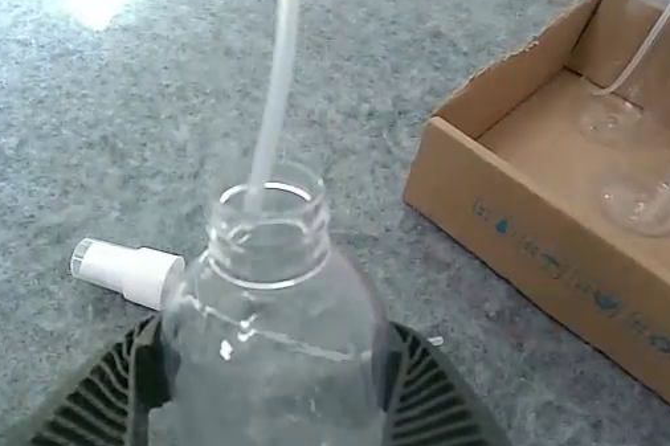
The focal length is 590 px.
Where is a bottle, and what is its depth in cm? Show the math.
Location: (276, 327)
Edges: (164, 348), (384, 348)
Size in the image = 384 - 164 = 220 px
Physical size ≈ 4.3 cm
Distance from the camera = focal length · physical size / size in the image = 590 · 4.3 / 220 = 11.5 cm
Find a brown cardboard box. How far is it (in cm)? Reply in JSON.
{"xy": [507, 172], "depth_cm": 23.3}
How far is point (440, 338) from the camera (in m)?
0.241
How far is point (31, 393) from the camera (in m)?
0.219
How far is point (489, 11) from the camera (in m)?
0.380
